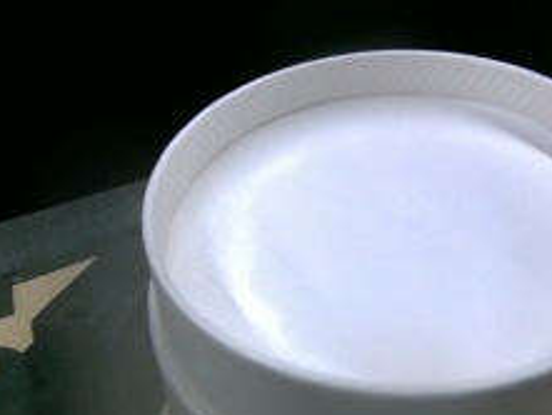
Q1. I need to know which is nearer the camera, the spot at (340, 46) or the spot at (46, 223).
A1. spot at (340, 46)

Q2. With the spot at (53, 276) as zero, what's the depth of the spot at (111, 158)? Answer in m.
A2. 0.779

Q3. What's the range from the camera to the spot at (368, 88)? Answer in m.
A3. 0.097

